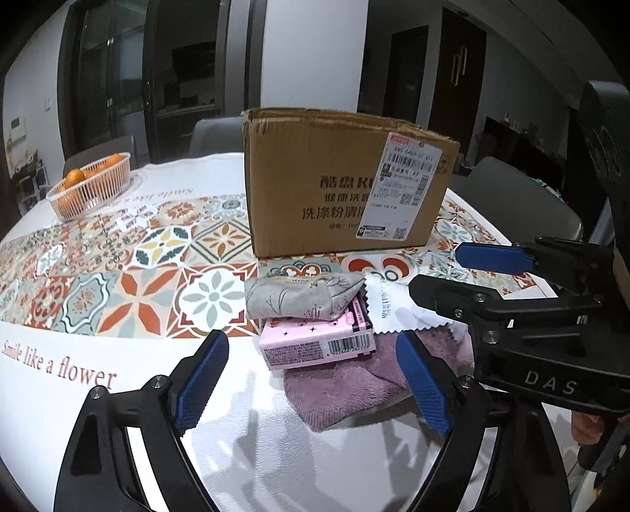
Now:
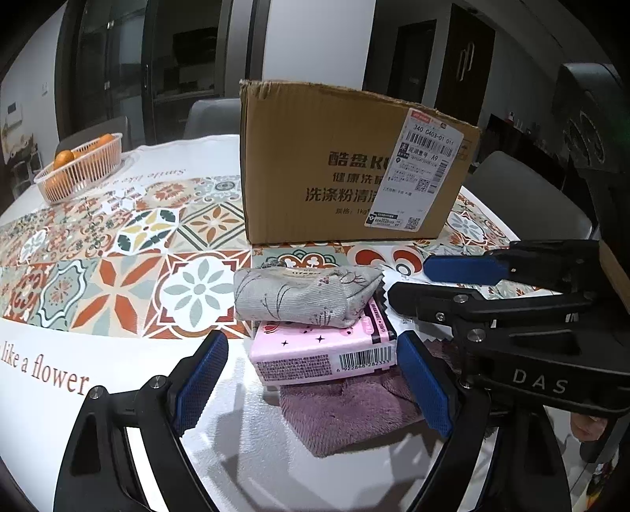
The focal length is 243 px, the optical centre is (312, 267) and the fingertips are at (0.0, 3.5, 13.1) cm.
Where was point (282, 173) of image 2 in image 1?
[281, 197]
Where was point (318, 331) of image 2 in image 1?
[311, 323]
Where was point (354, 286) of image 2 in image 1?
[338, 287]
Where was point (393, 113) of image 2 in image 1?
[374, 138]
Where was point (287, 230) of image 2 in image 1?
[288, 245]
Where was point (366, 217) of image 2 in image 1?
[356, 230]
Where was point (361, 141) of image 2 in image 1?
[348, 165]
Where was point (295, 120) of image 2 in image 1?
[290, 152]
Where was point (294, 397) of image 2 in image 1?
[295, 379]
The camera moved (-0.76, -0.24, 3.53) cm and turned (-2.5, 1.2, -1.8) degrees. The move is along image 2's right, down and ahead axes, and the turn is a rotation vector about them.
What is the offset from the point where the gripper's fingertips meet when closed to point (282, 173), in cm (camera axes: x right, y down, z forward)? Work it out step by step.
Same point in image 1: (281, 197)
Lens distortion: too large to triangulate
Depth ≈ 18.1 cm
Right of the camera ≈ -2.4 cm
Down from the camera ≈ -7.5 cm
Offset = (right, down, depth) - fingertips = (-2.4, -7.5, 18.1) - (0.0, 3.5, 13.1) = (-2.4, -11.0, 5.0) cm
Between the fingers? no
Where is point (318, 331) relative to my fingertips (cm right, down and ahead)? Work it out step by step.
Same point in image 1: (311, 323)
Lens distortion: small
With the camera's turn undone = (311, 323) rotated by (2.5, -1.2, 1.8) degrees = (304, 312)
Disparity in y = 312 - 331 = -19 px
Pixels from centre = 312 - 267 = 45 px
Depth = (focal length · move down - pixels from centre · move ahead) / disparity = (243 · (-0.24) - 45 · 3.53) / (-19) = (-58.32 - 158.85) / (-19) = -217.17 / (-19) = 11.4 cm
Right of the camera = (x - centre x) · depth / focal length = (318 - 312) · 11.4 / 243 = 0.3 cm
Down from the camera = (y - centre y) · depth / focal length = (331 - 267) · 11.4 / 243 = 3.0 cm
Offset = (right, down, depth) - fingertips = (0.3, 3.0, 11.4) - (0.0, 3.5, 13.1) = (0.3, -0.5, -1.7) cm
Between the fingers? yes
